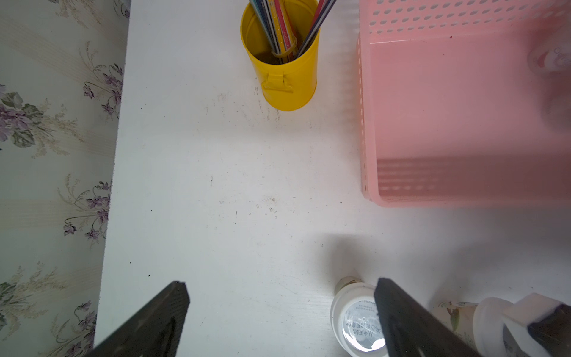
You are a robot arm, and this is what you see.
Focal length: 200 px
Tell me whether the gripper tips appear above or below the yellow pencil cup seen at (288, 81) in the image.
Below
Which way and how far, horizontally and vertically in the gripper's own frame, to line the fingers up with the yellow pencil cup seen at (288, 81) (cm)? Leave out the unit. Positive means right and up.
(0.8, 7.5)
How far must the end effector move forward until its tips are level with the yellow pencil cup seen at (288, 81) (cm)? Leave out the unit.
19.8
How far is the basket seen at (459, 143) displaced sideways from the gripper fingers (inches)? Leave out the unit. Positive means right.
10.0
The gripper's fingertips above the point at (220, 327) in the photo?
Yep
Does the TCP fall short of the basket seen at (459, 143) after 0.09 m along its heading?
Yep
